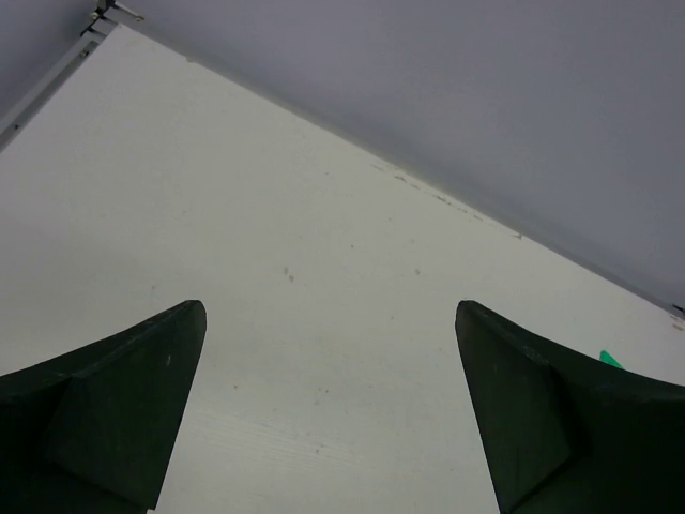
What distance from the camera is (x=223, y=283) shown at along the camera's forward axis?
1.455 ft

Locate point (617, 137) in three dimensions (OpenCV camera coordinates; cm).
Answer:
(37.3, -17.1, 57.5)

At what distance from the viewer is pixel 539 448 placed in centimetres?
8.7

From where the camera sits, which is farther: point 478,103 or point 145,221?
point 478,103

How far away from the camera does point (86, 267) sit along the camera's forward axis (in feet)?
1.280

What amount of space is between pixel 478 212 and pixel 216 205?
16.68 inches

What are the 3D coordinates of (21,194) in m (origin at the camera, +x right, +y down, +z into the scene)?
(-0.311, -0.063, 0.391)

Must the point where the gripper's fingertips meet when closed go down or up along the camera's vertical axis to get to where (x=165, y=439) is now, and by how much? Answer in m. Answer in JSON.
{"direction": "down", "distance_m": 0.027}

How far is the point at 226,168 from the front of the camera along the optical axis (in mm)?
508

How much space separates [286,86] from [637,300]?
0.753 m

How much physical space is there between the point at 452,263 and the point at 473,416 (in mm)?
211

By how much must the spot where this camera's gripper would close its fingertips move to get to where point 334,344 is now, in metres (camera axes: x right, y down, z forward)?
(-0.009, 0.070, 0.323)

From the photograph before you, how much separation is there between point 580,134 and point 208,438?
601mm

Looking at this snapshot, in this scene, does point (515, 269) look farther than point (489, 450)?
Yes

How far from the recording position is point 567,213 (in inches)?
27.70

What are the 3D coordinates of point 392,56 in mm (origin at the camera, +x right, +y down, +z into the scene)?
(55, -262, 532)

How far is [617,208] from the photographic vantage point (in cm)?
67.9

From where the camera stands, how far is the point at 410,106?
0.586 meters

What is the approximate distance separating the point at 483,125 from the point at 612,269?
433mm

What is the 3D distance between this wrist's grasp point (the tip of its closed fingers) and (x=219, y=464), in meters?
0.292

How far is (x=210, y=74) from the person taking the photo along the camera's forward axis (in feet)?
1.835

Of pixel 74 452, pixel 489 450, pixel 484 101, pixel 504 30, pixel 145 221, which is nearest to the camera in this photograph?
pixel 74 452

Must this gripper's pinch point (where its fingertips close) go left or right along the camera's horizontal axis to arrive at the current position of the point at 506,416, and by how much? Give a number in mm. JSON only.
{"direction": "right", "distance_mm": 48}

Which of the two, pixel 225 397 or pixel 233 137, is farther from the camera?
pixel 233 137

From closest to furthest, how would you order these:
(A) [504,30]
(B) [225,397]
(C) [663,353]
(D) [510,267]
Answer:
(B) [225,397] → (A) [504,30] → (D) [510,267] → (C) [663,353]

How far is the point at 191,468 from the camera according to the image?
0.358 m

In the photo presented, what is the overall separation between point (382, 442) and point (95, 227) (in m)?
0.369
